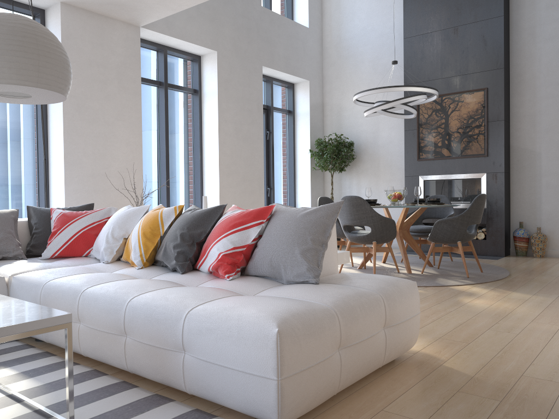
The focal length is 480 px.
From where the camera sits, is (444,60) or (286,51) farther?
(286,51)

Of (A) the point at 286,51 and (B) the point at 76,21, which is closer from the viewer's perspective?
(B) the point at 76,21

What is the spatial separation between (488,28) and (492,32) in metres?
0.10

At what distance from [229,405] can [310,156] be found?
6.96 metres

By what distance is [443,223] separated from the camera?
17.0 feet

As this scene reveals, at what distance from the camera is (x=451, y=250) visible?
17.8 feet

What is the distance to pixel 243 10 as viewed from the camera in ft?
24.2

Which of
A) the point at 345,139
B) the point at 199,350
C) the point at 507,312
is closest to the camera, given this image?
the point at 199,350

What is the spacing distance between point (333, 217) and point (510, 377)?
3.72 ft

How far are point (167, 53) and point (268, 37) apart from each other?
1.91m

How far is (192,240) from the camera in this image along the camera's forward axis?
9.59ft

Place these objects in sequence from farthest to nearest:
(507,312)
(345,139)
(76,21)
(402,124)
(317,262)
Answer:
(345,139) > (402,124) > (76,21) > (507,312) > (317,262)

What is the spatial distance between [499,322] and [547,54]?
5058 millimetres

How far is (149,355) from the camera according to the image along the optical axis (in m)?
2.12

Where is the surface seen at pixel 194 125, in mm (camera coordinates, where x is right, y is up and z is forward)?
(-1272, 1256, 7208)

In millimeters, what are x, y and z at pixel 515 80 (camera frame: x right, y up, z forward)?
(3427, 1874, 7026)

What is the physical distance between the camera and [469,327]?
320 cm

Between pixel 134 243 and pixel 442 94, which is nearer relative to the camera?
pixel 134 243

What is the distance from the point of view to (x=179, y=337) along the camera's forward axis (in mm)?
1997

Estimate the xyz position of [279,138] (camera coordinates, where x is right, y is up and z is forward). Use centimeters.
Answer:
(0, 130, 881)

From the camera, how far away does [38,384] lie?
7.39 ft

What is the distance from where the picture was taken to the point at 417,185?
25.1 ft

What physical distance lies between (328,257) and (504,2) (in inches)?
231
